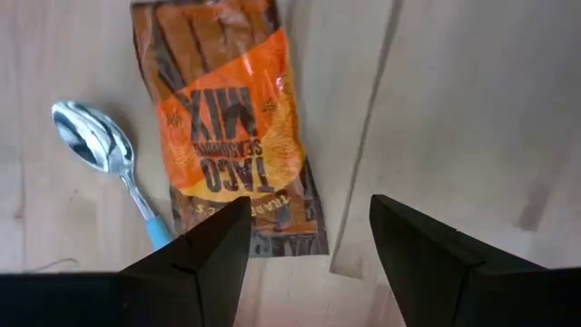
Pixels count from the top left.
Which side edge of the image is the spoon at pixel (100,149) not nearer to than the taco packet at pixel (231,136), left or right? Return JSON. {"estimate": "right"}
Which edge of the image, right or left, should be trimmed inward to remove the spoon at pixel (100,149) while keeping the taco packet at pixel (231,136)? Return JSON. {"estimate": "left"}
